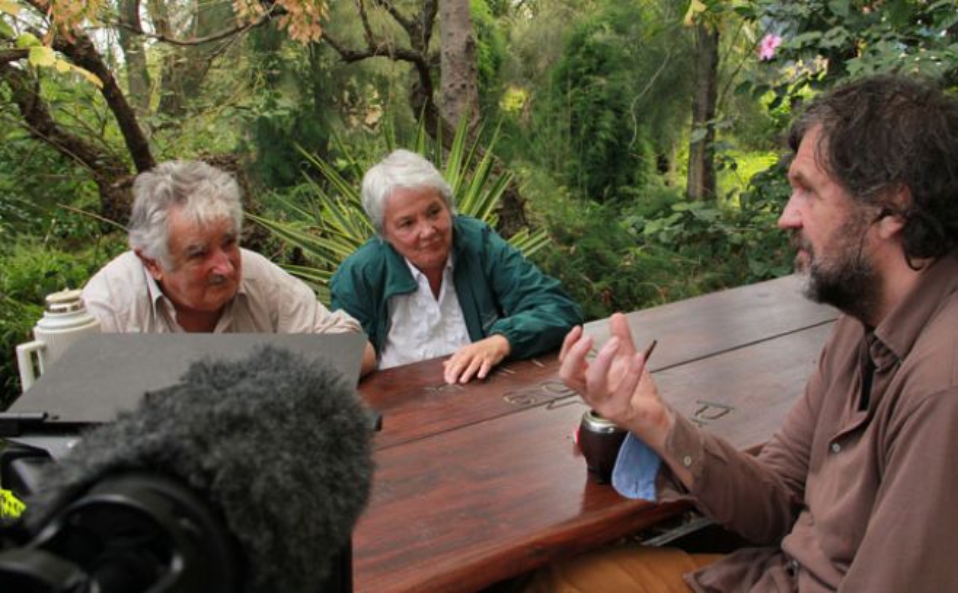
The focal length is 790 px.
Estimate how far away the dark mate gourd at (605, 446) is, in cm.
158.7
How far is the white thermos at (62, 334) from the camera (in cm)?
153.4
